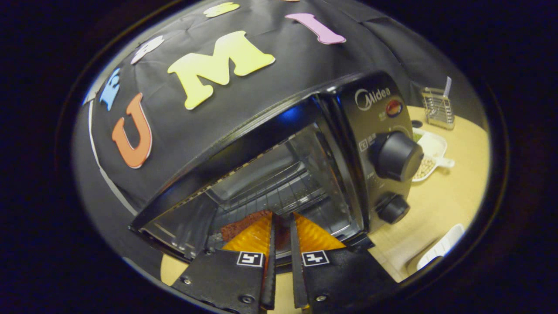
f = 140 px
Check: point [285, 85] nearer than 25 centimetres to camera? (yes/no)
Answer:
no
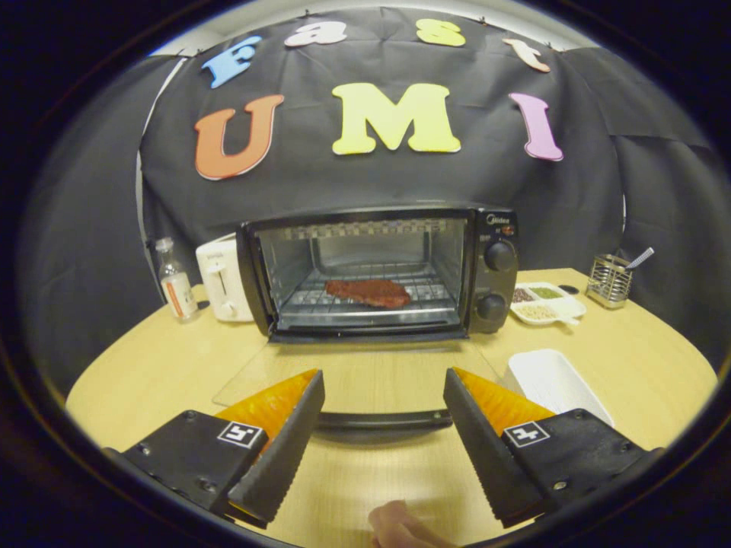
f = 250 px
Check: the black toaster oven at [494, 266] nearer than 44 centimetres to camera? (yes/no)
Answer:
yes
